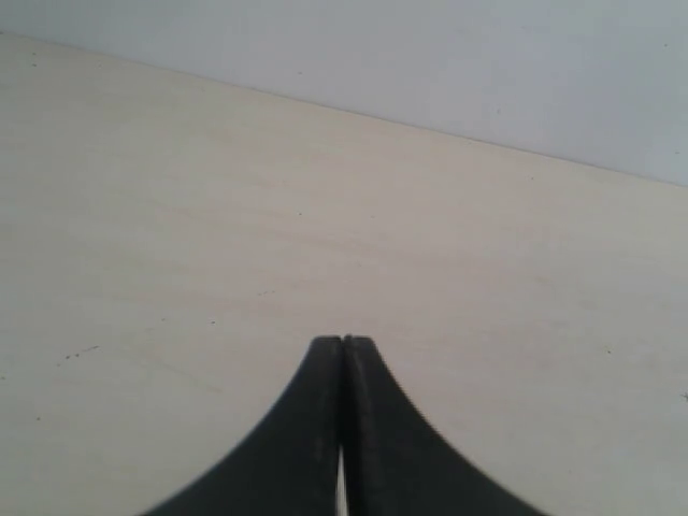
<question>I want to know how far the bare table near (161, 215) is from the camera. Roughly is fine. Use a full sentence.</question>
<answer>By my estimate, the bare table near (161, 215) is 424 millimetres from the camera.</answer>
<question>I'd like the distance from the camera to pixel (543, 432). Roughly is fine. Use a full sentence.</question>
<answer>Pixel (543, 432) appears at a camera distance of 335 millimetres.</answer>
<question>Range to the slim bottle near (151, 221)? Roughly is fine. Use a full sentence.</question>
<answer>I can't see the slim bottle here.</answer>
